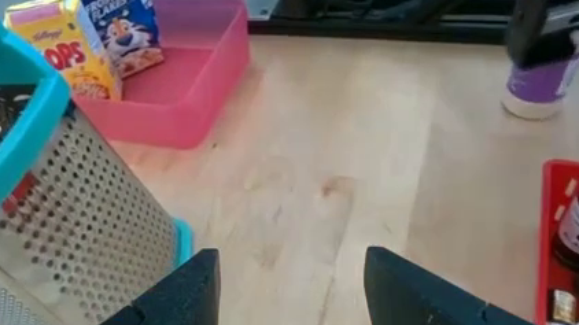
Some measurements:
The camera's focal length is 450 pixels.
**Question:** Find which of the point at column 575, row 181 and the point at column 472, row 92 lies farther from the camera.
1: the point at column 472, row 92
2: the point at column 575, row 181
**Answer:** 1: the point at column 472, row 92

**Question:** Which sits closer to the camera, the point at column 412, row 89 or the point at column 21, row 272, in this frame?
1: the point at column 21, row 272
2: the point at column 412, row 89
**Answer:** 1: the point at column 21, row 272

**Question:** In this picture, how far from the camera is the point at column 439, row 80?
1: 993 mm
2: 467 mm
3: 220 mm
**Answer:** 2: 467 mm

**Question:** What's farther from the viewpoint: the point at column 201, row 165 or the point at column 561, row 70?
1: the point at column 201, row 165
2: the point at column 561, row 70
**Answer:** 1: the point at column 201, row 165

